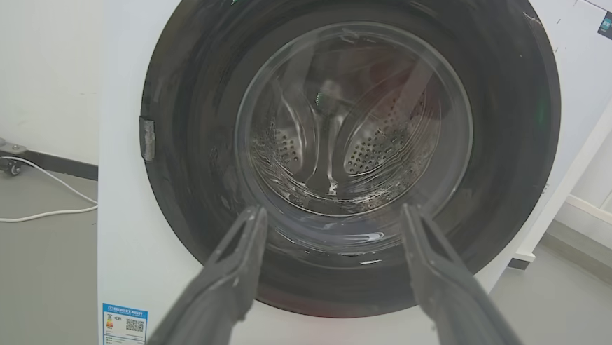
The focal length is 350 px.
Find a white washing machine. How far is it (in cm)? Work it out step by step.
Position in the image: (340, 83)
Endpoints: (100, 163), (565, 171)
Size in the image = sqrt((565 - 100)^2 + (171 - 163)^2) = 465 px
True size: about 61.9 cm
Distance from the camera = focal length * true size / size in the image = 350 * 61.9 / 465 = 46.6 cm
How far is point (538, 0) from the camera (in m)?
0.379
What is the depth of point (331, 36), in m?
0.390
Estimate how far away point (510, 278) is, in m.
1.267
